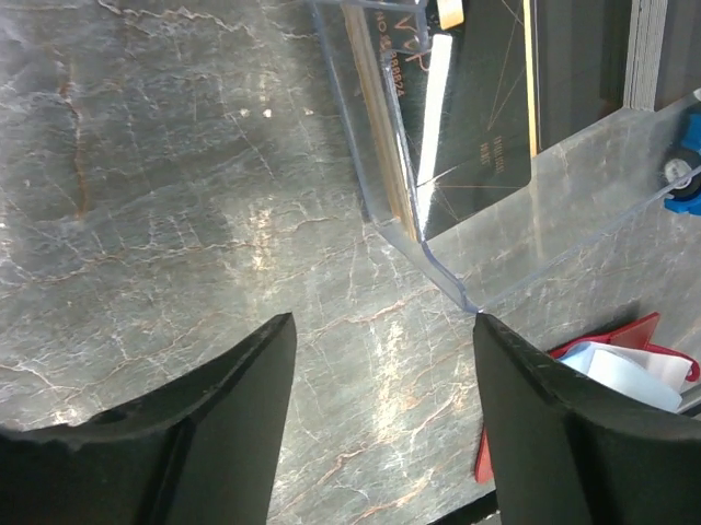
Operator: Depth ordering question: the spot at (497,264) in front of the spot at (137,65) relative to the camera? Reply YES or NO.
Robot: NO
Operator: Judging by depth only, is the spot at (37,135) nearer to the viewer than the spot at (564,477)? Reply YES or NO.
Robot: NO
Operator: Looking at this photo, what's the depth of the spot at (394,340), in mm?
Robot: approximately 230 mm
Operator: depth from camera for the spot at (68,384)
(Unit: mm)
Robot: approximately 166 mm
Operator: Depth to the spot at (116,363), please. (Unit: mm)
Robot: approximately 170 mm
